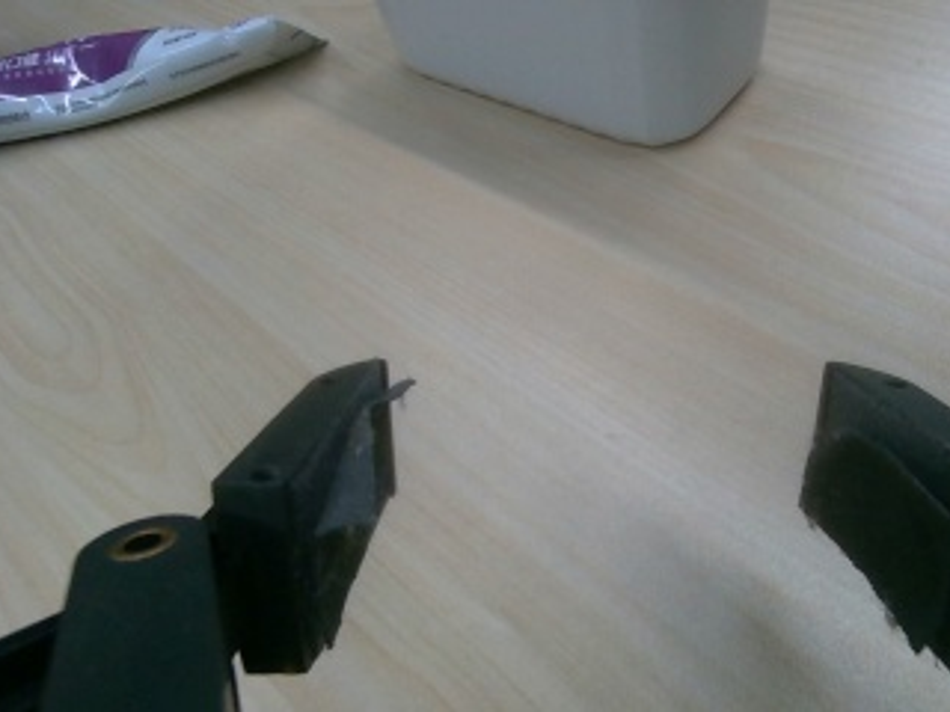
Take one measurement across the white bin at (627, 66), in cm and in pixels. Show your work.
Physical size ≈ 12.9 cm
Edge pixels: (420, 72), (752, 72)
Size in pixels = 752 - 420 = 332 px
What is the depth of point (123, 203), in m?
0.25
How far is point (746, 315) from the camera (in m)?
0.17
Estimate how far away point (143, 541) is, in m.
0.07
